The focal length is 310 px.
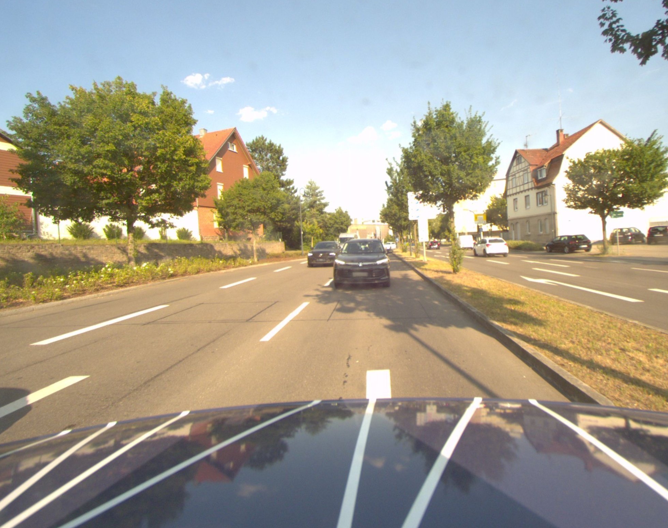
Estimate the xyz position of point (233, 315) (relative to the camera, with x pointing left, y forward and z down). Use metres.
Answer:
(2.28, 7.83, 1.19)

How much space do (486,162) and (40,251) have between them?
74.7 feet

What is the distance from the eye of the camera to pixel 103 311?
939 cm

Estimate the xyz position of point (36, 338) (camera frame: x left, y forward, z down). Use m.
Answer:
(5.60, 6.89, 1.39)

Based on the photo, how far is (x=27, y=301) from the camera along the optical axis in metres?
9.81

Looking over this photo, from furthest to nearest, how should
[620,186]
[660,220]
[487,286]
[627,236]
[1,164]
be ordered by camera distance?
1. [660,220]
2. [627,236]
3. [1,164]
4. [620,186]
5. [487,286]

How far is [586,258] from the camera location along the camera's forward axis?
1842 cm

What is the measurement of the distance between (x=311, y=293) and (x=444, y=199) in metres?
5.44

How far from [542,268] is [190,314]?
49.7 ft

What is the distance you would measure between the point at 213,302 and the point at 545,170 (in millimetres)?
34862

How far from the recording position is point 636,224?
1060 inches

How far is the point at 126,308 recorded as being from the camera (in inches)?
377

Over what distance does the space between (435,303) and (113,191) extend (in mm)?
13518

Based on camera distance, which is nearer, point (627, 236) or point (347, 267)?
point (347, 267)

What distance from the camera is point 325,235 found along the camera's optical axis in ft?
166

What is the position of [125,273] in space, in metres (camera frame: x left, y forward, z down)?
(8.41, 14.10, 0.30)

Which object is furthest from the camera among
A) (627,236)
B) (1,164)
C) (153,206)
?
(627,236)

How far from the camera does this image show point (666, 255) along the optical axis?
16.1m

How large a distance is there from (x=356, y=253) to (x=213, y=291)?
211 inches

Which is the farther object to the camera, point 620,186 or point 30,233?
point 30,233

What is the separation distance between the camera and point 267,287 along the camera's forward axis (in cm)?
1238

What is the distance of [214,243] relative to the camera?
30013mm

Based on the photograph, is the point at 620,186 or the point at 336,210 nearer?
the point at 620,186
